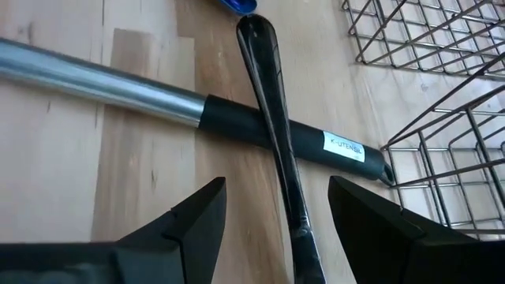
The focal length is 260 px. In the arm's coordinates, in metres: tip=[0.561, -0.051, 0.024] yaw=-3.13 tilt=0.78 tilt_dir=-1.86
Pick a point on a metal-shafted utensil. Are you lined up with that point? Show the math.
Metal-shafted utensil: at (158, 99)
Going straight down, the gripper lands at: (279, 186)
Offset right in the picture ≈ -0.055 m
Offset up in the picture ≈ 0.033 m
Picture right, in the arm's axes = (cos(yaw), sin(yaw)) = (cos(-3.13), sin(-3.13)) = (-1.000, -0.012)
Picture up, in the arm's axes = (-sin(yaw), cos(yaw)) = (0.012, -1.000)
Move = offset right · picture right + offset up · picture up = -0.055 · (-1.000, -0.012) + 0.033 · (0.012, -1.000) = (0.055, -0.032) m
Target = tip + move = (0.561, -0.051) + (0.055, -0.032) = (0.616, -0.083) m
Distance to move = √(0.055² + (-0.032)²) = 0.064 m
Lined up (within 0.02 m)? 0.064 ≥ 0.02, so no
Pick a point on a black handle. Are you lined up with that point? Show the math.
Black handle: at (278, 118)
Going straight down, the gripper lands at: (279, 186)
Offset right in the picture ≈ -0.003 m
Offset up in the picture ≈ 0.029 m
Picture right, in the arm's axes = (cos(yaw), sin(yaw)) = (cos(-3.13), sin(-3.13)) = (-1.000, -0.012)
Picture up, in the arm's axes = (-sin(yaw), cos(yaw)) = (0.012, -1.000)
Move = offset right · picture right + offset up · picture up = -0.003 · (-1.000, -0.012) + 0.029 · (0.012, -1.000) = (0.003, -0.029) m
Target = tip + move = (0.561, -0.051) + (0.003, -0.029) = (0.564, -0.080) m
Distance to move = √(0.003² + (-0.029)²) = 0.029 m
Lined up (within 0.02 m)? 0.029 ≥ 0.02, so no
